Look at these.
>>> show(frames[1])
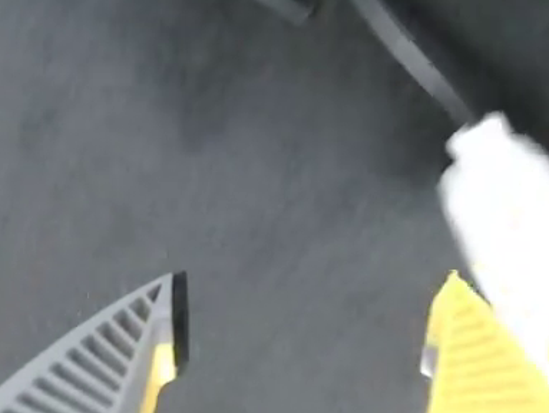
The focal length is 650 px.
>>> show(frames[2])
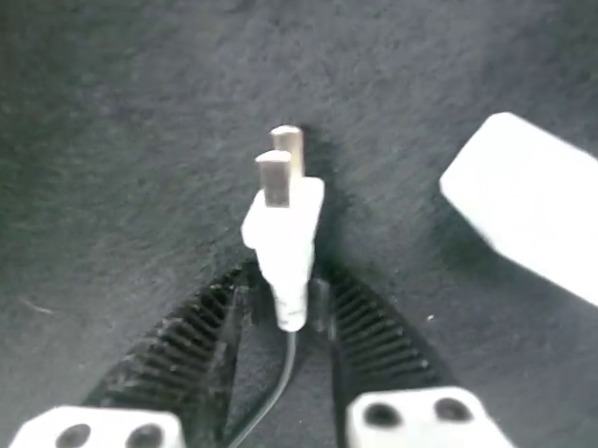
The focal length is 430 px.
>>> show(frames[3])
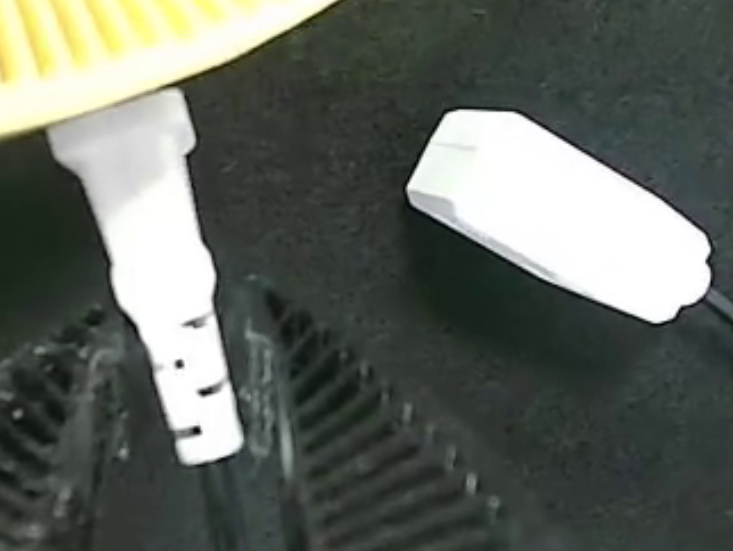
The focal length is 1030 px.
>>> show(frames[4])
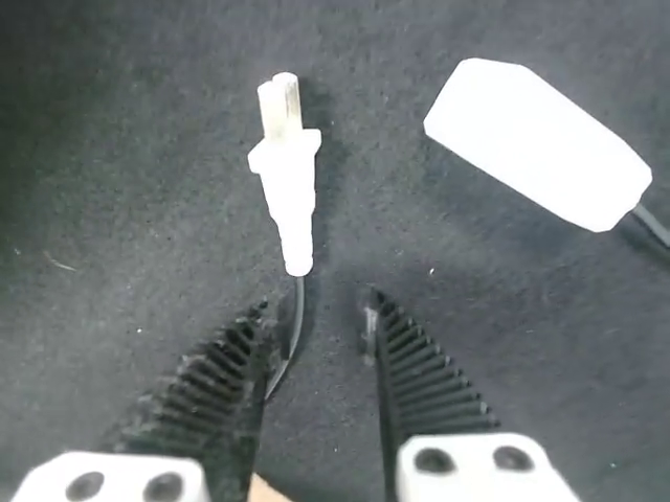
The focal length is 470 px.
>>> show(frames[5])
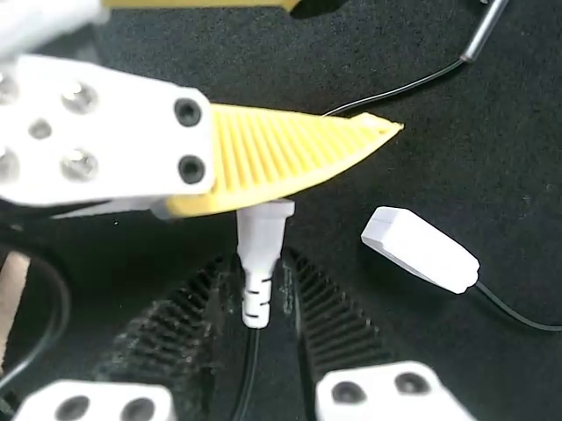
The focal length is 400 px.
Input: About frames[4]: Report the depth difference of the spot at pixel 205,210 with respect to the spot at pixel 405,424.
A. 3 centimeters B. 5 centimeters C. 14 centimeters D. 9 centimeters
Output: B. 5 centimeters
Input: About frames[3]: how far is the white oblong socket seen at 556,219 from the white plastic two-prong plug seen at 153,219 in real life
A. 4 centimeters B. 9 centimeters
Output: B. 9 centimeters
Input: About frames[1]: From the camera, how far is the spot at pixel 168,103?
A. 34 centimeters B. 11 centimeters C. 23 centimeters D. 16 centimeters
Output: D. 16 centimeters
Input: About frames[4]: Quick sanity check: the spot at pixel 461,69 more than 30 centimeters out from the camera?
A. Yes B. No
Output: B. No
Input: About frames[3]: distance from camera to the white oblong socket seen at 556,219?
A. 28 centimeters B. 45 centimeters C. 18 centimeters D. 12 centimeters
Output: C. 18 centimeters
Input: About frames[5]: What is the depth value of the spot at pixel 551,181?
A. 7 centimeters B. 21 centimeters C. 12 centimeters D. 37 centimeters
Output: B. 21 centimeters
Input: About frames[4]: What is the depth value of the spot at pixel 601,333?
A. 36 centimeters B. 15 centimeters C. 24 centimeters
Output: B. 15 centimeters
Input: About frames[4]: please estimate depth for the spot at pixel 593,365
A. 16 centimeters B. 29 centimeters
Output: A. 16 centimeters
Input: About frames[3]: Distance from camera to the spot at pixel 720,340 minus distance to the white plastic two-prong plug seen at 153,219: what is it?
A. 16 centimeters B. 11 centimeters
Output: B. 11 centimeters
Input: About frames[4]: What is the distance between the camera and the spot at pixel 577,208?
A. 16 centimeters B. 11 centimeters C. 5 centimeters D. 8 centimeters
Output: B. 11 centimeters
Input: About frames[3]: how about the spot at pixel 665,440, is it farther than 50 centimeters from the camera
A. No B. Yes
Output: A. No
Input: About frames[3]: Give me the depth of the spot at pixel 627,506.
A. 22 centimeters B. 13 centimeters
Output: A. 22 centimeters
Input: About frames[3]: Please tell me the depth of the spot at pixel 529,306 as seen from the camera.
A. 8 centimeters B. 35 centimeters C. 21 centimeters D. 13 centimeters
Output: C. 21 centimeters
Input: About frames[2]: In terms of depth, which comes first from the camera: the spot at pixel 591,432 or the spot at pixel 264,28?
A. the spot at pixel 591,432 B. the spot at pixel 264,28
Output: B. the spot at pixel 264,28
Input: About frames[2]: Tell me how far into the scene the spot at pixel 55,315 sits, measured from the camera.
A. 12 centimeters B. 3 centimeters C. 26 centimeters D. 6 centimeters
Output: A. 12 centimeters
